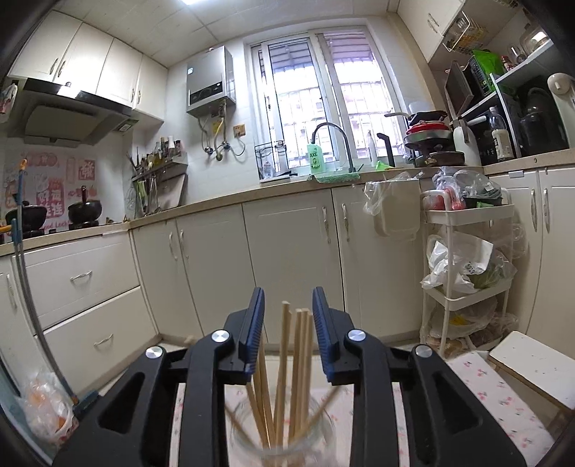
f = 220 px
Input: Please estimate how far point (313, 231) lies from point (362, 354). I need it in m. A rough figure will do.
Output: 0.81 m
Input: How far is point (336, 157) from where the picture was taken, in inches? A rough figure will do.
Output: 56 in
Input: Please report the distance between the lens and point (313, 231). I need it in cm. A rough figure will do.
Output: 87 cm
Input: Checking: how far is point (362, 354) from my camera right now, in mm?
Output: 67 mm
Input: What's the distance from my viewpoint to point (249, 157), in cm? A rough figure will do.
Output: 144 cm
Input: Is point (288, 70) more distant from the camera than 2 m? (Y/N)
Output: N
